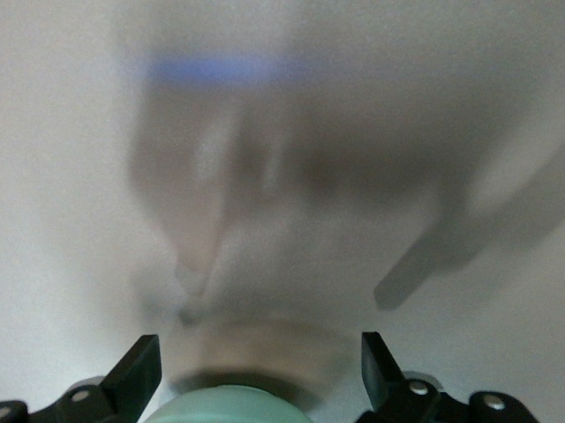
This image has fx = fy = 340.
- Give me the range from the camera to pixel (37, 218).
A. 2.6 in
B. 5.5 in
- B
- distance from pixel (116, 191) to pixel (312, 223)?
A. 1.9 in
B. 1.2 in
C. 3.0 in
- C
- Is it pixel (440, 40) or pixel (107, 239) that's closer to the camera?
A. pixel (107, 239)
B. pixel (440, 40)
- B
